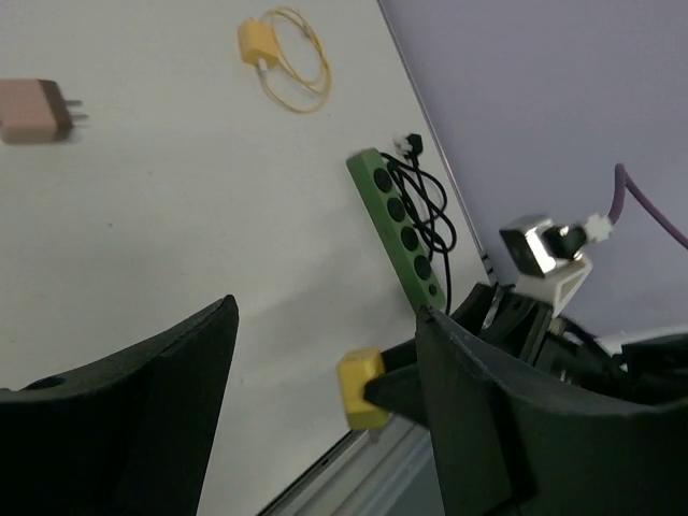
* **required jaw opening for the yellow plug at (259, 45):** 4.5 centimeters
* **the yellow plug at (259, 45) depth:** 49.3 centimeters
